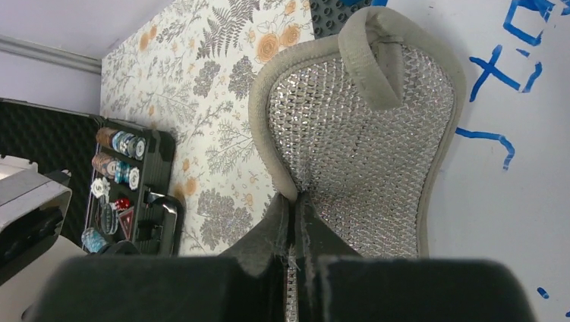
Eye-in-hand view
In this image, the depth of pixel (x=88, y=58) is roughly 86 centimetres.
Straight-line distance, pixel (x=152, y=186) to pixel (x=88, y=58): 52 centimetres.
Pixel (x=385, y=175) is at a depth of 14 centimetres.
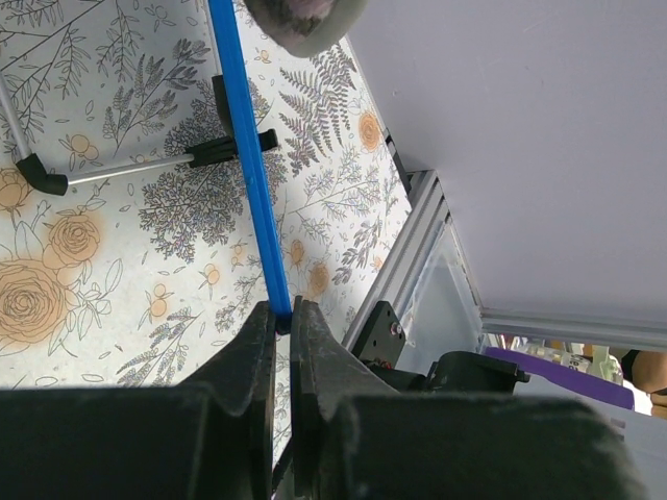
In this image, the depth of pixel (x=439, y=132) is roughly 57 centimetres.
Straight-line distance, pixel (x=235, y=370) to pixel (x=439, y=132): 54 centimetres.
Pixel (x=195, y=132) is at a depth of 30 centimetres.
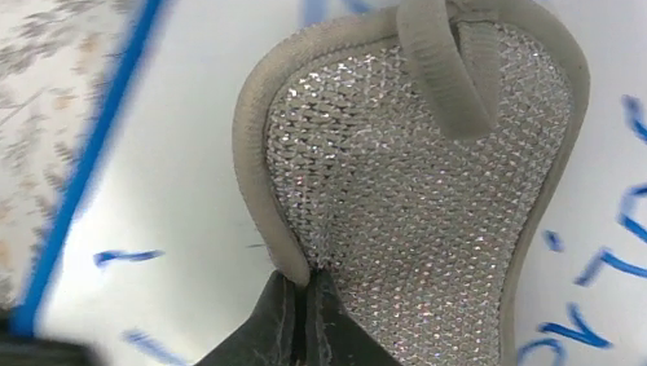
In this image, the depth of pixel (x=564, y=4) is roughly 25 centimetres.
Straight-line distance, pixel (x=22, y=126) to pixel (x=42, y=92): 3 centimetres.
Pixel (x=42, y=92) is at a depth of 37 centimetres.
